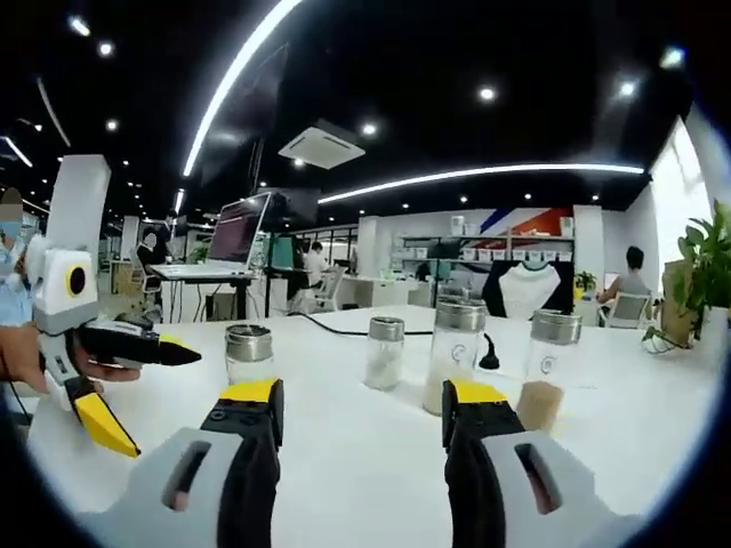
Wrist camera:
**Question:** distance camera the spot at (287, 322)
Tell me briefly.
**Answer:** The spot at (287, 322) lies at roughly 596 millimeters from the camera.

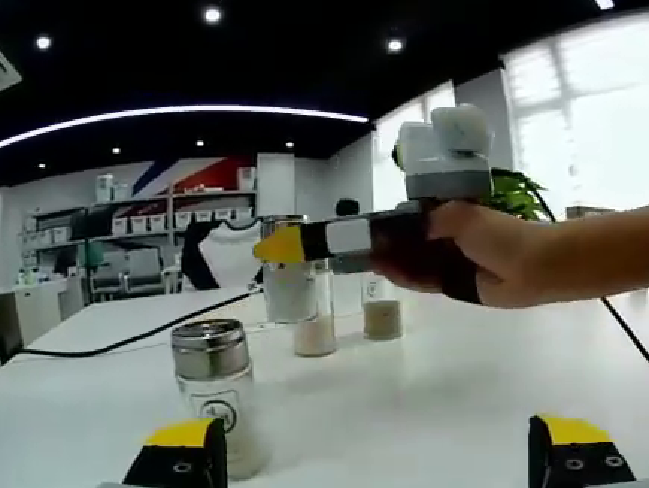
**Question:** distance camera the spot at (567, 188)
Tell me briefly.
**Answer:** The spot at (567, 188) lies at roughly 1834 millimeters from the camera.

